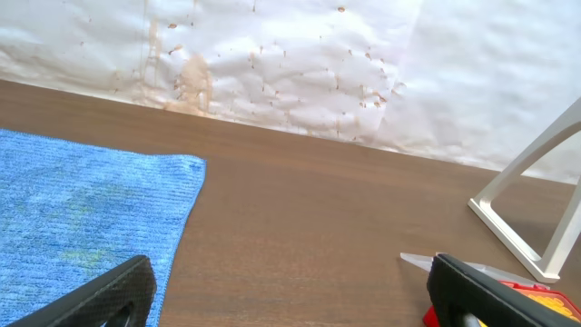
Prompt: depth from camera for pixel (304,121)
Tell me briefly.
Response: The camera is 61.4 cm from pixel (304,121).

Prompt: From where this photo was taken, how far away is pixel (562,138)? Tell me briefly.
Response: It's 38.6 cm away.

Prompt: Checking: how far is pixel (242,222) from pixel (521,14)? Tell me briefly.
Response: I'd say 63.3 cm.

